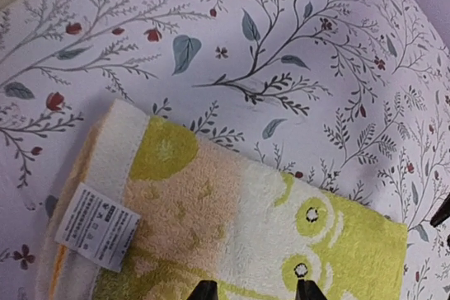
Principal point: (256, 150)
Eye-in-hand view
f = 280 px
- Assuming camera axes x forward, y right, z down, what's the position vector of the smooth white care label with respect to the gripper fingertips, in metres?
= 0.018, -0.073, -0.017
